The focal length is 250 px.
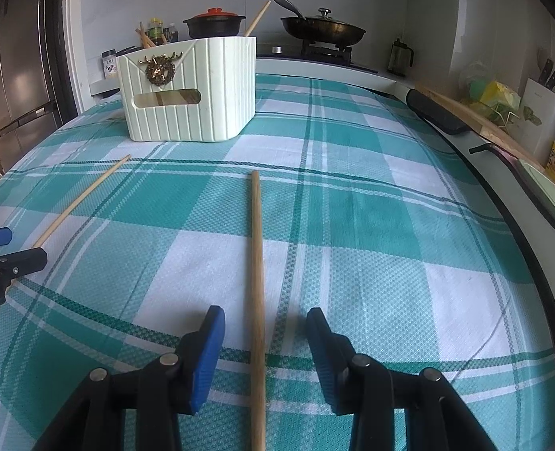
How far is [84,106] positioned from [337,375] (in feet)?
3.32

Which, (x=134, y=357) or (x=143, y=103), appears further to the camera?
(x=143, y=103)

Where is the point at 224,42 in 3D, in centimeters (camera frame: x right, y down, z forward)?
(-4.9, -18.4, 19.0)

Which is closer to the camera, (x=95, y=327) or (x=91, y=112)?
(x=95, y=327)

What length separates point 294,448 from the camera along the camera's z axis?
0.237ft

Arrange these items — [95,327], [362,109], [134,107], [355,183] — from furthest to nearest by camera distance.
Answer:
[362,109], [134,107], [355,183], [95,327]

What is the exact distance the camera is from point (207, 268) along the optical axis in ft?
0.46

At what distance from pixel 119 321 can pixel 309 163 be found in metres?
0.21

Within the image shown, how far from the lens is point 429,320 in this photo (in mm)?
122

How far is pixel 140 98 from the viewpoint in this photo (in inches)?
9.19

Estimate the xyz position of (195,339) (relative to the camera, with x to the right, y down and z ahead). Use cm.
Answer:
(-3.1, 4.3, 8.1)

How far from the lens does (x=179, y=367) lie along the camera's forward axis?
0.06 m

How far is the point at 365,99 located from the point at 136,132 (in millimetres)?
495

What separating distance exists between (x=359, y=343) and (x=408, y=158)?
0.26 metres

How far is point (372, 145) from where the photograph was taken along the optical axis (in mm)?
292

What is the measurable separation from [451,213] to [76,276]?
1.083 ft

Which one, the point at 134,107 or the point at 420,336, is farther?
the point at 134,107

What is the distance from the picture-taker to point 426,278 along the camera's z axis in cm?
14.5

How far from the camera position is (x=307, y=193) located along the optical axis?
0.20 metres

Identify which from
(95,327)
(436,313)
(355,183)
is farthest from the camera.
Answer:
(355,183)

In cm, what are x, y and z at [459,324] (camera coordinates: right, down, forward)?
(12.2, 6.1, 11.8)

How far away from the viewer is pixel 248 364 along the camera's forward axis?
0.10 metres
